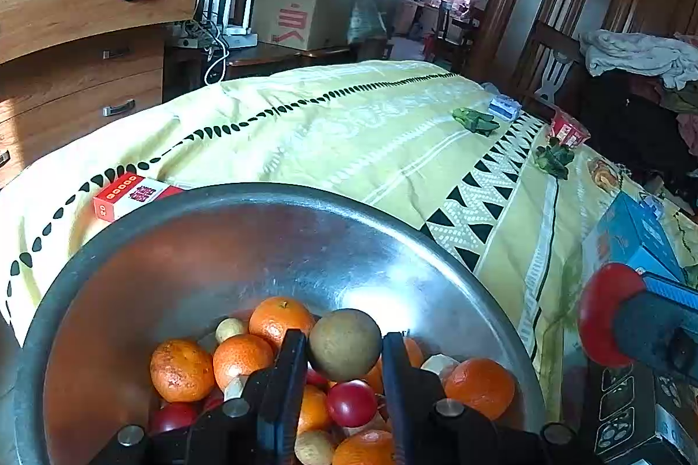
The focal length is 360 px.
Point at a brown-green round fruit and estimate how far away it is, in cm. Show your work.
Pixel: (344, 336)
Edge pixels: (341, 309), (350, 379)
Apparent size = √((350 − 341)² + (379 − 309)²) = 71 px
Physical size ≈ 2.4 cm
Distance = focal length × physical size / apparent size = 360 × 2.4 / 71 = 12.2 cm
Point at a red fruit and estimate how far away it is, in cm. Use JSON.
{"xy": [350, 402], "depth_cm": 18.5}
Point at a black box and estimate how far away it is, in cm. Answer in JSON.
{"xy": [621, 433], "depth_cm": 16.6}
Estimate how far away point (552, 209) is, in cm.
58.3
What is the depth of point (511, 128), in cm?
90.1
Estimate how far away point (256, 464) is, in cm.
6.5
